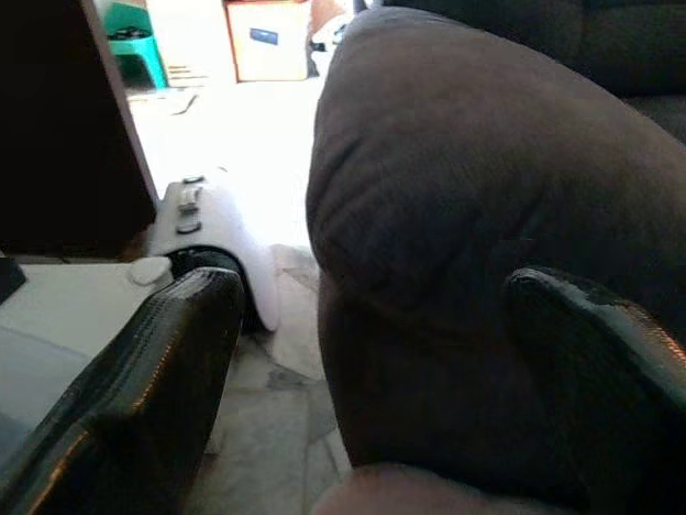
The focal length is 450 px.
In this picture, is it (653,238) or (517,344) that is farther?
(653,238)

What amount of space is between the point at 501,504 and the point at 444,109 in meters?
0.31

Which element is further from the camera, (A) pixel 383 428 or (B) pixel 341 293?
(A) pixel 383 428

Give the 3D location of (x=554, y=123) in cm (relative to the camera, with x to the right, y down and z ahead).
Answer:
(10.5, -6.6, 21.9)

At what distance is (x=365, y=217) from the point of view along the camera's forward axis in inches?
8.15

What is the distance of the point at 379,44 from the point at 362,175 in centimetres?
19.7

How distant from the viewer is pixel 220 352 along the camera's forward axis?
89 mm

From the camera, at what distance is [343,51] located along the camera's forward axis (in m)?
0.44

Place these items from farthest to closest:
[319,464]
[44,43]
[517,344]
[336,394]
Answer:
[44,43]
[319,464]
[336,394]
[517,344]

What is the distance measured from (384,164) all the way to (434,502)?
0.886 feet

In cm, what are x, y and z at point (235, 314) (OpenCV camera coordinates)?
(-2.5, 1.3, 10.2)

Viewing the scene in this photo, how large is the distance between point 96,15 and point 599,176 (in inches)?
37.37

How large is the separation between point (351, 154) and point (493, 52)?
0.16m

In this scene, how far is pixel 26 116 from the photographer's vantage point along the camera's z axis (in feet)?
3.04

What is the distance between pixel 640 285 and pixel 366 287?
13.1 cm

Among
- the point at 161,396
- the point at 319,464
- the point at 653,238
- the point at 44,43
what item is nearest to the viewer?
the point at 161,396

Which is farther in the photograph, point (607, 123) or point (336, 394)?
point (336, 394)

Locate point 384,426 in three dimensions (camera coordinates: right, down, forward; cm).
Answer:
(3.1, 13.0, 34.1)

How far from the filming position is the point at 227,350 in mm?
95

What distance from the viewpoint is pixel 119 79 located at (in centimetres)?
89.1

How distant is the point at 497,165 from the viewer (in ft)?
0.66

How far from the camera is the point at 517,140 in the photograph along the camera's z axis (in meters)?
0.21

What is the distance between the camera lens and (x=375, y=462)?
1.214 feet
